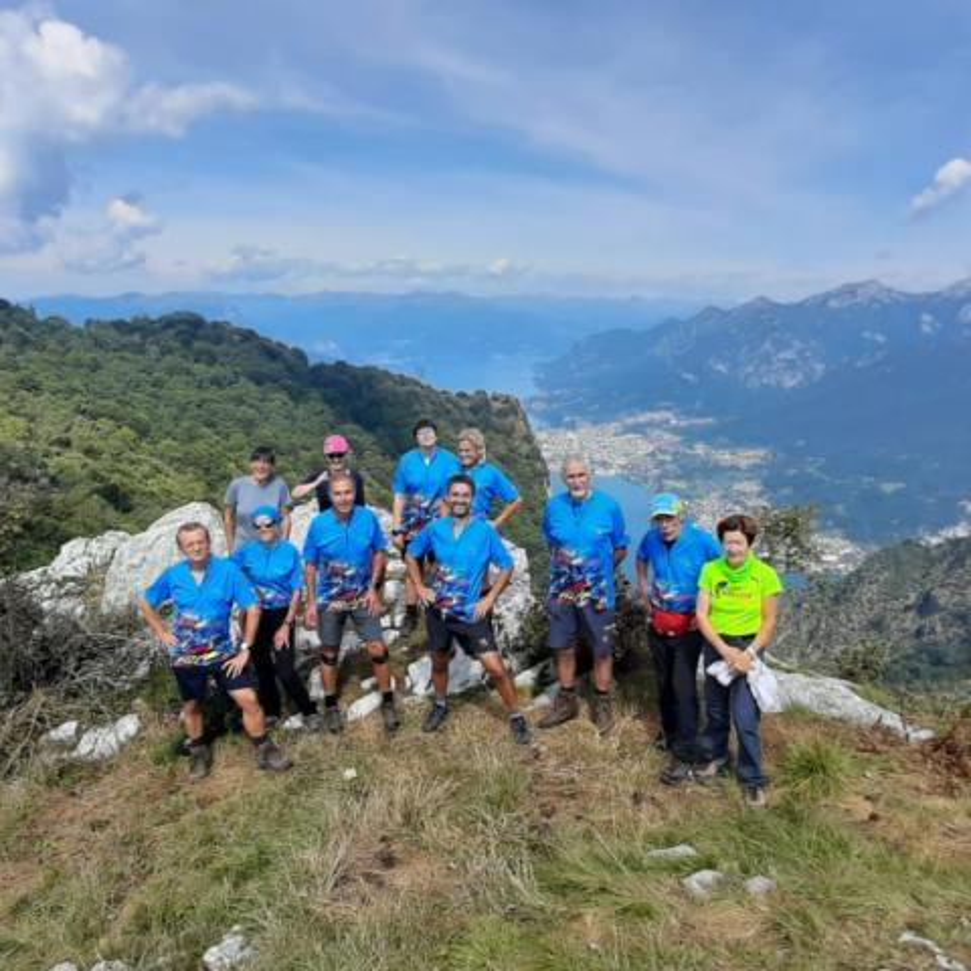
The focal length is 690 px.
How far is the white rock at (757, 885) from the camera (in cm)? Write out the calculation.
Opposite edges: (743, 885), (775, 885)
Real size ≈ 17.8 cm
Apparent size = 775 - 743 = 32 px
Depth = focal length * real size / apparent size = 690 * 17.8 / 32 = 383.8 cm
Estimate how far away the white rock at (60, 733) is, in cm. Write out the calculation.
Opposite edges: (45, 745), (82, 726)
Real size ≈ 38.9 cm
Apparent size = sqrt((82 - 45)^2 + (745 - 726)^2) = 42 px
Depth = focal length * real size / apparent size = 690 * 38.9 / 42 = 639.1 cm
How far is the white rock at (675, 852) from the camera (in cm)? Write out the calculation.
Opposite edges: (648, 856), (696, 850)
Real size ≈ 30.0 cm
Apparent size = sqrt((696 - 648)^2 + (856 - 850)^2) = 48 px
Depth = focal length * real size / apparent size = 690 * 30.0 / 48 = 431.2 cm
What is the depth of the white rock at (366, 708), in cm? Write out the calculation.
Opposite edges: (346, 716), (381, 696)
Real size ≈ 37.5 cm
Apparent size = sqrt((381 - 346)^2 + (716 - 696)^2) = 40 px
Depth = focal length * real size / apparent size = 690 * 37.5 / 40 = 646.9 cm
